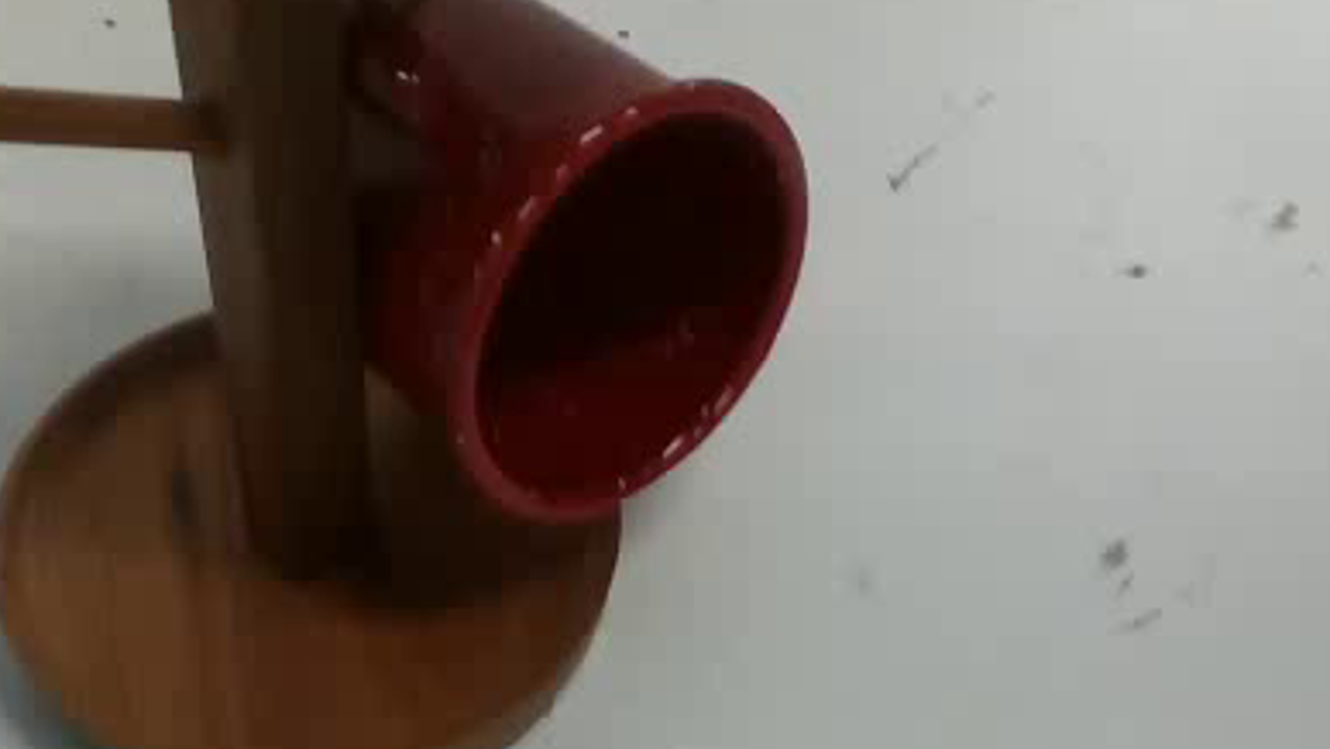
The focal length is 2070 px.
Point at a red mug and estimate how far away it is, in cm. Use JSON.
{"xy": [582, 255], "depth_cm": 49.3}
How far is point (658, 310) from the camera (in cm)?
48.0
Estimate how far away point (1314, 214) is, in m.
0.573
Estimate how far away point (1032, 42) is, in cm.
61.8
